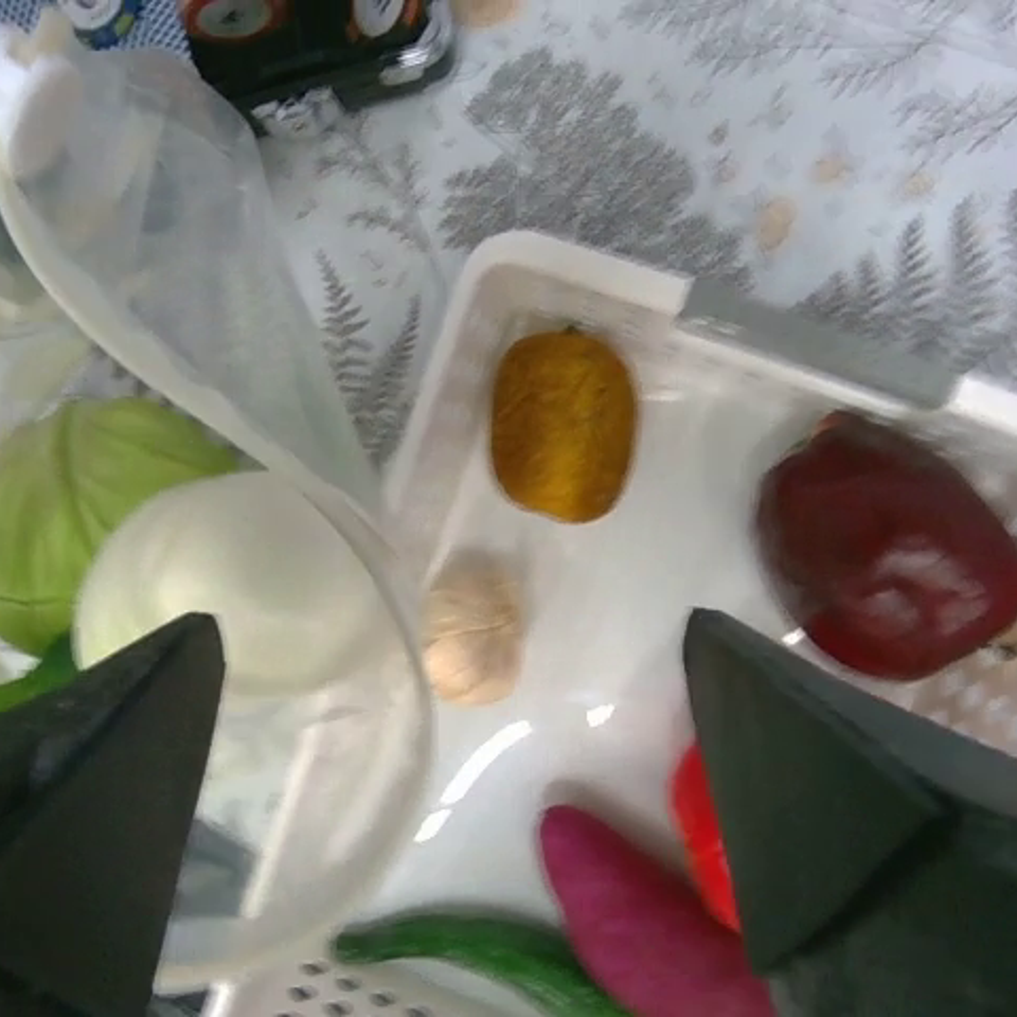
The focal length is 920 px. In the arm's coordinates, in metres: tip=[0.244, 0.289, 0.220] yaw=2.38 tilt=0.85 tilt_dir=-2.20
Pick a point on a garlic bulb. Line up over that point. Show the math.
Garlic bulb: pixel (475, 594)
Where the gripper would land: (537, 548)
Offset right in the picture ≈ -0.020 m
Offset up in the picture ≈ -0.015 m
Picture right, in the arm's axes = (cos(yaw), sin(yaw)) = (cos(2.38), sin(2.38)) = (-0.724, 0.690)
Picture up, in the arm's axes = (-sin(yaw), cos(yaw)) = (-0.690, -0.724)
Move = offset right · picture right + offset up · picture up = -0.020 · (-0.724, 0.690) + (-0.015) · (-0.690, -0.724) = (0.025, -0.003) m
Target = tip + move = (0.244, 0.289) + (0.025, -0.003) = (0.269, 0.286) m
Distance to move = √(0.025² + (-0.003)²) = 0.025 m
Lined up before moving (within 0.02 m)? 0.025 ≥ 0.02, so no
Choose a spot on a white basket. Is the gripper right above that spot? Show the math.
White basket: pixel (607, 619)
Where the gripper would land: (537, 548)
Offset right in the picture ≈ 0.026 m
Offset up in the picture ≈ -0.028 m
Picture right, in the arm's axes = (cos(yaw), sin(yaw)) = (cos(2.38), sin(2.38)) = (-0.724, 0.690)
Picture up, in the arm's axes = (-sin(yaw), cos(yaw)) = (-0.690, -0.724)
Move = offset right · picture right + offset up · picture up = 0.026 · (-0.724, 0.690) + (-0.028) · (-0.690, -0.724) = (0.000, 0.038) m
Target = tip + move = (0.244, 0.289) + (0.000, 0.038) = (0.244, 0.327) m
Distance to move = √(0.000² + 0.038²) = 0.038 m
Lined up (within 0.02 m)? 0.038 ≥ 0.02, so no
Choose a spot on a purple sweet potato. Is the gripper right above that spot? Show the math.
Purple sweet potato: pixel (662, 954)
Where the gripper would land: (537, 548)
Offset right in the picture ≈ 0.045 m
Offset up in the picture ≈ -0.140 m
Picture right, in the arm's axes = (cos(yaw), sin(yaw)) = (cos(2.38), sin(2.38)) = (-0.724, 0.690)
Picture up, in the arm's axes = (-sin(yaw), cos(yaw)) = (-0.690, -0.724)
Move = offset right · picture right + offset up · picture up = 0.045 · (-0.724, 0.690) + (-0.140) · (-0.690, -0.724) = (0.064, 0.132) m
Target = tip + move = (0.244, 0.289) + (0.064, 0.132) = (0.308, 0.421) m
Distance to move = √(0.064² + 0.132²) = 0.147 m
Lined up (within 0.02 m)? 0.147 ≥ 0.02, so no
